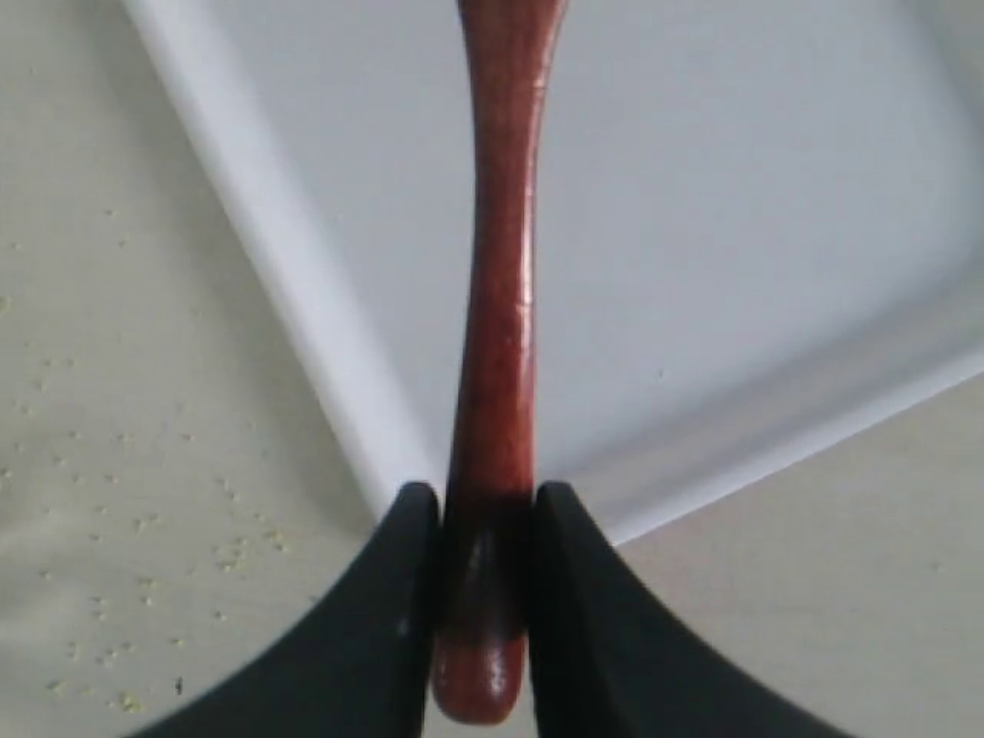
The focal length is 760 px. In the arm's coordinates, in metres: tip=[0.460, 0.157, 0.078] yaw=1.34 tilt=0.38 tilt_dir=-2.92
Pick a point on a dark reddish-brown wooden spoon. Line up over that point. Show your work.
Dark reddish-brown wooden spoon: at (511, 34)
Where the gripper would land: (485, 537)
Error right in the image ~ 0.003 m
Error up in the image ~ 0.074 m
Image right, in the arm's axes = (cos(yaw), sin(yaw)) = (cos(1.34), sin(1.34)) = (0.229, 0.973)
Image up, in the arm's axes = (-sin(yaw), cos(yaw)) = (-0.973, 0.229)
Move = error right * image right + error up * image up = 0.003 * (0.229, 0.973) + 0.074 * (-0.973, 0.229) = (-0.071, 0.020) m
Target = tip + move = (0.460, 0.157) + (-0.071, 0.020) = (0.389, 0.177) m
Distance to move = sqrt((-0.071)**2 + 0.020**2) = 0.074 m
Lined up before moving (within 0.02 m)? 0.074 >= 0.02, so no
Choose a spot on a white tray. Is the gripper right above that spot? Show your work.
White tray: at (760, 265)
Where the gripper would land: (485, 537)
Error right in the image ~ 0.055 m
Error up in the image ~ 0.050 m
Image right, in the arm's axes = (cos(yaw), sin(yaw)) = (cos(1.34), sin(1.34)) = (0.229, 0.973)
Image up, in the arm's axes = (-sin(yaw), cos(yaw)) = (-0.973, 0.229)
Move = error right * image right + error up * image up = 0.055 * (0.229, 0.973) + 0.050 * (-0.973, 0.229) = (-0.036, 0.065) m
Target = tip + move = (0.460, 0.157) + (-0.036, 0.065) = (0.424, 0.222) m
Distance to move = sqrt((-0.036)**2 + 0.065**2) = 0.074 m
Lined up (within 0.02 m)? 0.074 >= 0.02, so no
